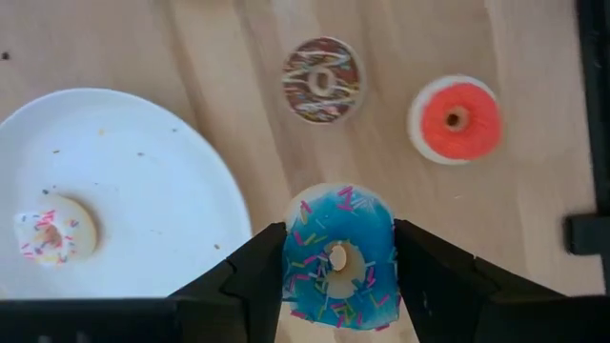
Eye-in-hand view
In a selfie-style mirrored version of this photo, is the small red donut at x=456, y=120 on the right side?
=> No.
If I stand where the camera is, which way do I move my hand to go from the small brown donut at x=322, y=78 to the small white-pink donut at x=55, y=230, right or left?
=> Left.
If this photo were turned upside down, would the small white-pink donut at x=55, y=230 show up to the right or left of the small blue sprinkled donut at x=335, y=224?
=> Right.
Which way would a fan aimed from the small brown donut at x=322, y=78 at the small red donut at x=456, y=120 push the air, left or right as seen by the camera?
=> Right.
